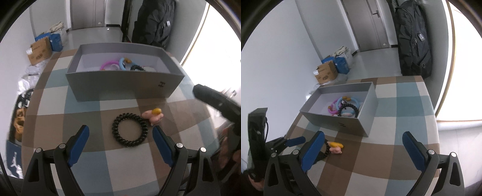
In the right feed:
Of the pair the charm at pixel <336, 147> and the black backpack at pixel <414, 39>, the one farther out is the black backpack.
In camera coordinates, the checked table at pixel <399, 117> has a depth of 18.5 cm.
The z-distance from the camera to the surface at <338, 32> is 147.5 cm.
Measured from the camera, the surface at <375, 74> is 120.9 cm away.
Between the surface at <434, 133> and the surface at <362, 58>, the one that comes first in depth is the surface at <434, 133>.
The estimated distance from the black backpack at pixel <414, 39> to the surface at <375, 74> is 95.2 cm.
